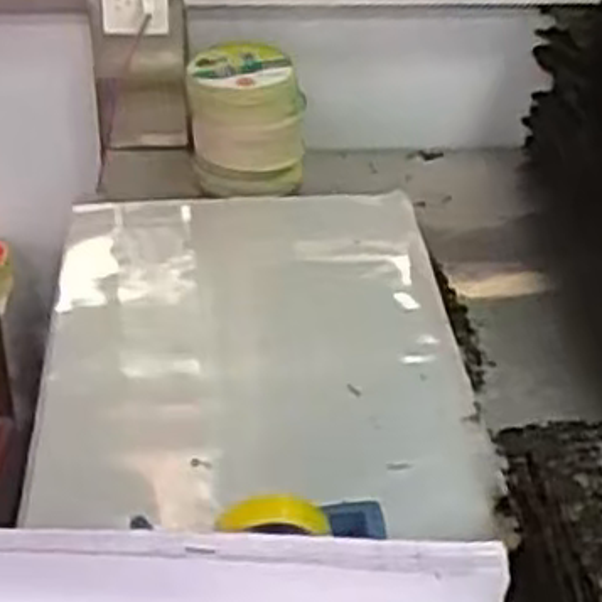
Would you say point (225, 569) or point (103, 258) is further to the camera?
point (103, 258)

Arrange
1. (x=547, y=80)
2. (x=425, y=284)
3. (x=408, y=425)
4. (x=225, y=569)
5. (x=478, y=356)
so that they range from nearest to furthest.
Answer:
(x=225, y=569)
(x=408, y=425)
(x=478, y=356)
(x=425, y=284)
(x=547, y=80)

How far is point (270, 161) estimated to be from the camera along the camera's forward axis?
57.87 inches

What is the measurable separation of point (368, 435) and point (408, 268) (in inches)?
15.57

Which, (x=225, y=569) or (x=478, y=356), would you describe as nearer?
(x=225, y=569)

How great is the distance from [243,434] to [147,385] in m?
0.116

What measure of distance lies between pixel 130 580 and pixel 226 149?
75.1 centimetres

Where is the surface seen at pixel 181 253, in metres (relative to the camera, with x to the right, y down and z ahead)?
(-0.156, -0.062, 1.494)

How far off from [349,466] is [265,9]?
0.704 meters

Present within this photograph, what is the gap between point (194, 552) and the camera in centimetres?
82.2

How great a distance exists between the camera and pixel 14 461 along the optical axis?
1407 mm

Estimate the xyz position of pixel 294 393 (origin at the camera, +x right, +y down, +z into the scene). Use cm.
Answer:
(-0.7, 9.7, 120.1)

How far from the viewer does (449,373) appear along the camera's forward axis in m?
1.160

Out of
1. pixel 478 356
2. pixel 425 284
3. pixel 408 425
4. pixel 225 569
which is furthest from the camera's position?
pixel 425 284

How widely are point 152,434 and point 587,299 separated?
24.54 inches

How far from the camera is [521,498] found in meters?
0.916

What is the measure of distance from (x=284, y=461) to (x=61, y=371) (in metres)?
0.257

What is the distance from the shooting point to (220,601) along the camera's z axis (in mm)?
834

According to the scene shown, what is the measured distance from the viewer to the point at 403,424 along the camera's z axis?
3.623ft

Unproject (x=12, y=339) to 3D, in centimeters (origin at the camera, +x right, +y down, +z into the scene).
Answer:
(-45.0, 6.0, 178.4)

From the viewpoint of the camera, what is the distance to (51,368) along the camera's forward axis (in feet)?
4.054

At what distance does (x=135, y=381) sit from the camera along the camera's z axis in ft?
4.018

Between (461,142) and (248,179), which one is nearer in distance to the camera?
(248,179)
